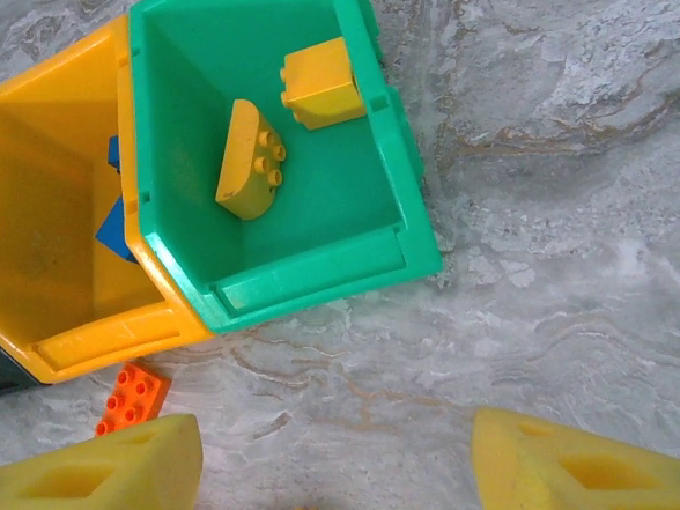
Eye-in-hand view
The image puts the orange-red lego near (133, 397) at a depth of 26.4 centimeters.
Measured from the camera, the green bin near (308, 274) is 20.9 centimeters away.
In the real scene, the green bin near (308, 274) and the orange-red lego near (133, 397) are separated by 14.3 centimeters, point to point.
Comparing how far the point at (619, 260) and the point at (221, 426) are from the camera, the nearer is the point at (619, 260).
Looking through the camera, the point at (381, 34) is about 28.1 centimeters away.
